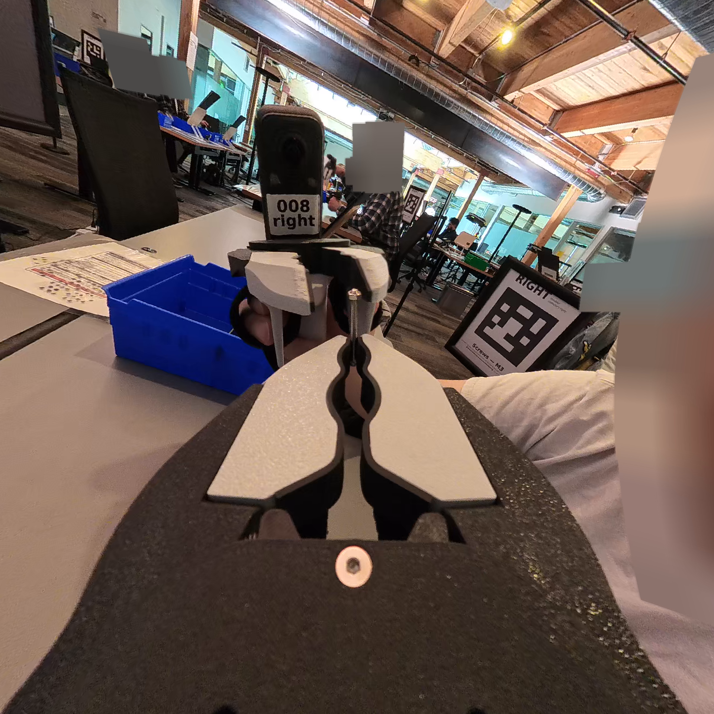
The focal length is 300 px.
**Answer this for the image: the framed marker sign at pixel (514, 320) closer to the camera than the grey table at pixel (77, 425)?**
no

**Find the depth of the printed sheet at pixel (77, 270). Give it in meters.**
about 0.531 meters

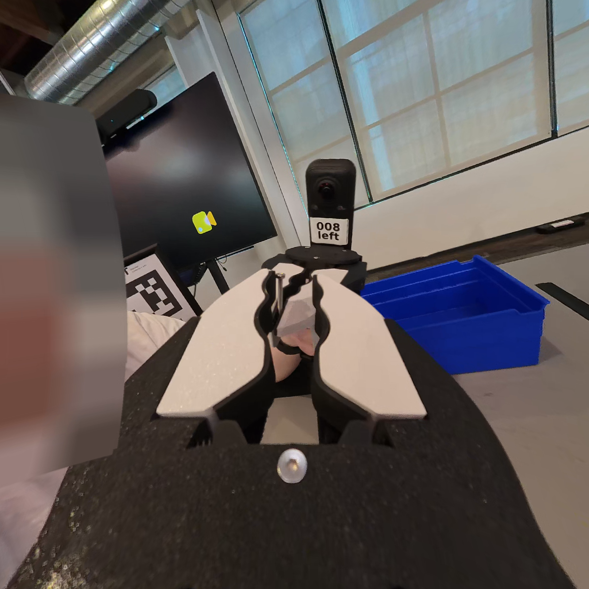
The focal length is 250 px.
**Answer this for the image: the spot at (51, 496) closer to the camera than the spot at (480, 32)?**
yes

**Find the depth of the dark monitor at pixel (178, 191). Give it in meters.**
about 1.691 meters

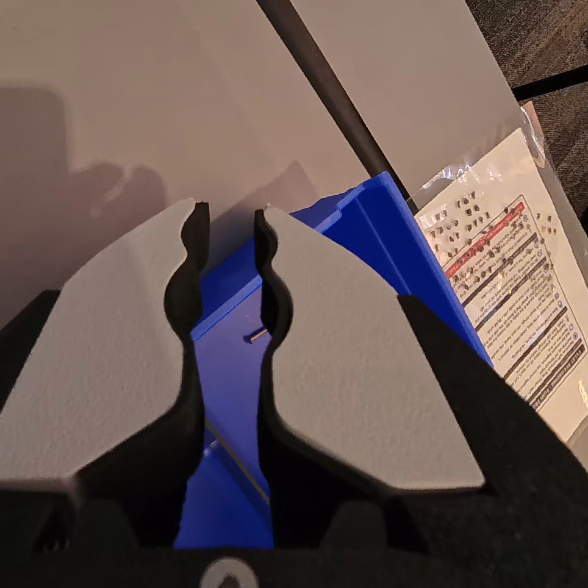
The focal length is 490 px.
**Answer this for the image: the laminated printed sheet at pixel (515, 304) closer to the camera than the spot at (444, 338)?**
no

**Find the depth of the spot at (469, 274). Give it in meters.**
about 0.438 meters

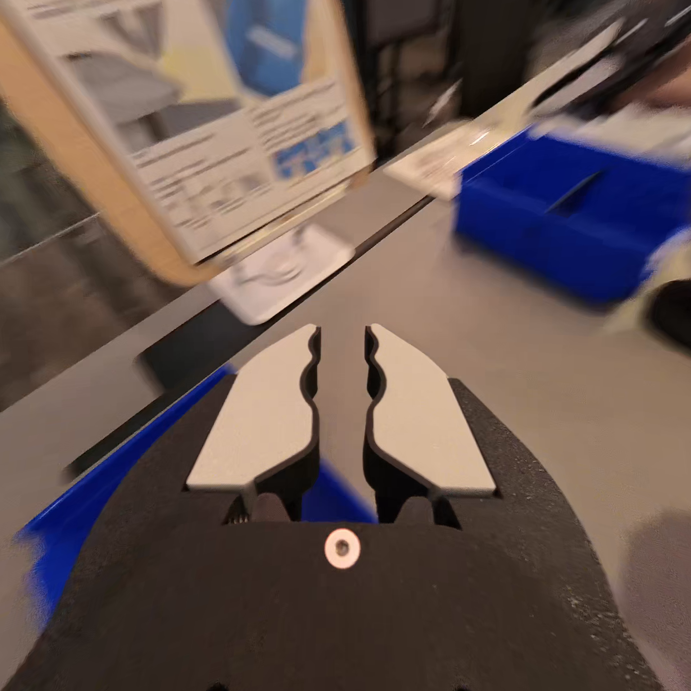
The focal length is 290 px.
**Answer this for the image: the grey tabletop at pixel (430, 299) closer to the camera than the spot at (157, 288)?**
yes

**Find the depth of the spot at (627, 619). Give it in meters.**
about 0.249 meters

